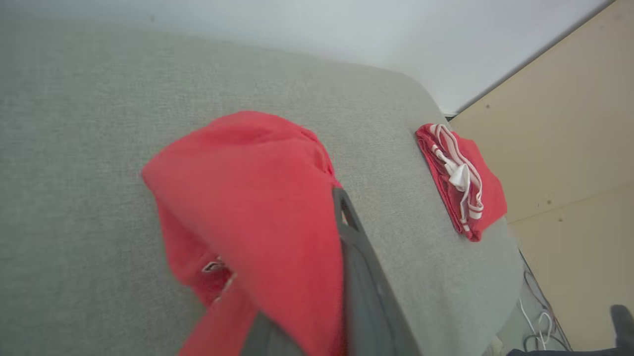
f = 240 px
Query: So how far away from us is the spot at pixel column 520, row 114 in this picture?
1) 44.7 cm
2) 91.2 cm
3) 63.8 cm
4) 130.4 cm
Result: 2) 91.2 cm
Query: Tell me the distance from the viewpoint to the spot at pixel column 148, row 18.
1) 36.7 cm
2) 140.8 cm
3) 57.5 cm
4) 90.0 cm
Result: 1) 36.7 cm
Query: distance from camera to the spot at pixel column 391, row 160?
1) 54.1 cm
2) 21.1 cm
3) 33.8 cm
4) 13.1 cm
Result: 3) 33.8 cm
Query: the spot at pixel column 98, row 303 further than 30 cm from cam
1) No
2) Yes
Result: 1) No
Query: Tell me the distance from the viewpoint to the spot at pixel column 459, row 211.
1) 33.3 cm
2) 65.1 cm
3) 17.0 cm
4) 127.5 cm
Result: 1) 33.3 cm
